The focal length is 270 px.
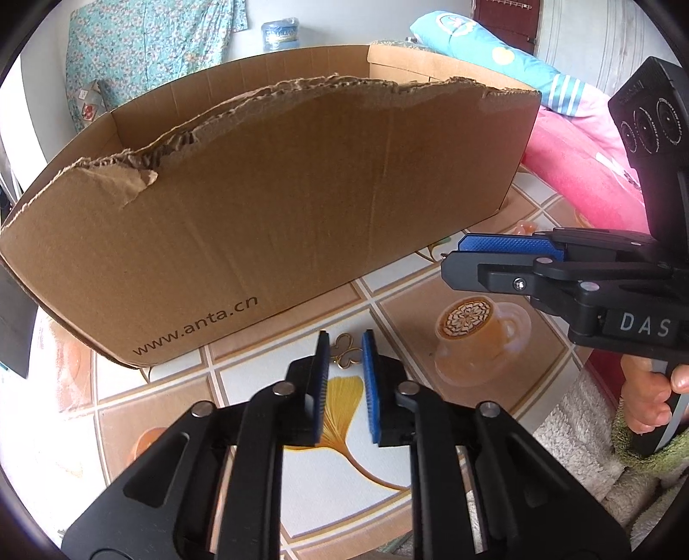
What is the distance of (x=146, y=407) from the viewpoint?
102 millimetres

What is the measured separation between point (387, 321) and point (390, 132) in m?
0.093

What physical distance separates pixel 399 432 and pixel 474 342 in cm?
8.3

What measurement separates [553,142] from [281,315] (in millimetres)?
391

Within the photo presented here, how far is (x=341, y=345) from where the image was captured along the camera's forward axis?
0.131m

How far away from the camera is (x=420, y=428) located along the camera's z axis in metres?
0.061

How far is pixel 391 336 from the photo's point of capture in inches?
5.27

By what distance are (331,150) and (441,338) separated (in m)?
0.106

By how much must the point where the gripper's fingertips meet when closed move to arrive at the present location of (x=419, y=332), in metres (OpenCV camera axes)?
(0.039, -0.004, 0.004)

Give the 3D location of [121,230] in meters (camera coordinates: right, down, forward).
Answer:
(-0.071, -0.014, 0.060)

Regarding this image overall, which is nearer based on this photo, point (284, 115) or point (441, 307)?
point (284, 115)

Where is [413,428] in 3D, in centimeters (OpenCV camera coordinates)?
(2.0, 4.6, 6.8)

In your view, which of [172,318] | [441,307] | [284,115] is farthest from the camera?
[441,307]

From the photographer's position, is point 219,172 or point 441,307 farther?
point 441,307

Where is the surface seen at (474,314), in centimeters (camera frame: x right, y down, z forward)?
(7.4, 2.3, 14.0)

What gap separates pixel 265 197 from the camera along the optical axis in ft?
0.277

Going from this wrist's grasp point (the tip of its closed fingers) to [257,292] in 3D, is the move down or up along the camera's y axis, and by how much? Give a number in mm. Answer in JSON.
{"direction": "up", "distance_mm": 26}

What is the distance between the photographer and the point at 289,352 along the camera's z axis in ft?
0.421

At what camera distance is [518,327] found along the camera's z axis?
13.4 centimetres

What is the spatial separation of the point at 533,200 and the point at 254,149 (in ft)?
0.835

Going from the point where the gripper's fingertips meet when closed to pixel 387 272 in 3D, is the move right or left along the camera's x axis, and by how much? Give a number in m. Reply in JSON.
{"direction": "right", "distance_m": 0.025}

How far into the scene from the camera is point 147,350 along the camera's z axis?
10.5 centimetres

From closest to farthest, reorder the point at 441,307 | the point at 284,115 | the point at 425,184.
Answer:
the point at 284,115, the point at 425,184, the point at 441,307

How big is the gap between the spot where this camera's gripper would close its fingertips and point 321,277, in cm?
3.6

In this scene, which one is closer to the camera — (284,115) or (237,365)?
(284,115)

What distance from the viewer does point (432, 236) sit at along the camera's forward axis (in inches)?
6.49

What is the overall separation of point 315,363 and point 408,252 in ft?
0.323
